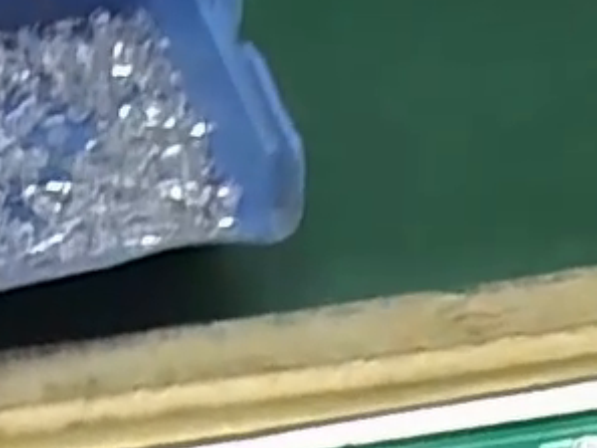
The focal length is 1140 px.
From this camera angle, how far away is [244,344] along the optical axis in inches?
10.56

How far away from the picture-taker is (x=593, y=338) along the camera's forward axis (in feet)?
0.95

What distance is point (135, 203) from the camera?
0.27 m

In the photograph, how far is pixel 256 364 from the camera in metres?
0.27

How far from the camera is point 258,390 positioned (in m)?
0.27

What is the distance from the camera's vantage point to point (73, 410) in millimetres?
255

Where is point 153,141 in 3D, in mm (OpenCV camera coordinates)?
(-36, -20, 282)

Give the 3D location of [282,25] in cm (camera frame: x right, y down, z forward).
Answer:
(-0.5, -5.6, 32.8)

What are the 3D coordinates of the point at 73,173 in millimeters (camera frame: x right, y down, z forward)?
(-56, -12, 278)

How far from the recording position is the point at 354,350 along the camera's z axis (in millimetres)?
275

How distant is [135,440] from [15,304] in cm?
5.1

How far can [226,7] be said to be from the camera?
26.2cm

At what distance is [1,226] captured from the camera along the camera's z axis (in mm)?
267
